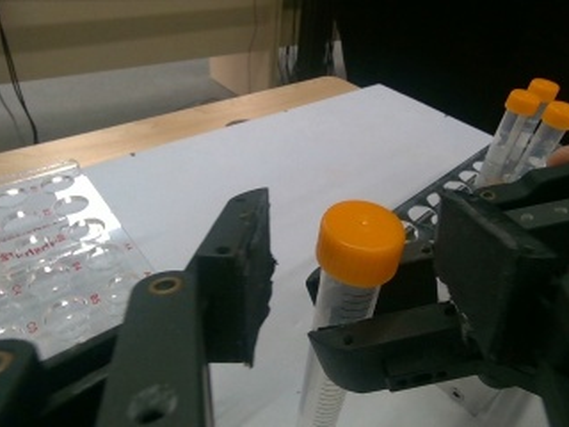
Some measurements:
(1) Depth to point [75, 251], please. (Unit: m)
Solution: It's 0.199 metres away.
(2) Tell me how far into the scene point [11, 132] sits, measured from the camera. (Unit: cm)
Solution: I'd say 148.2 centimetres.
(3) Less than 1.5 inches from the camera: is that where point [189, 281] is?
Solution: No.
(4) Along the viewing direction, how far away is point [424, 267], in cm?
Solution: Somewhere near 12.6 centimetres.
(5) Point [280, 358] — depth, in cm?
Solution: That's 23.4 centimetres.
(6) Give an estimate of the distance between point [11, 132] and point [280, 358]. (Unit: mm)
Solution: About 1639 millimetres.
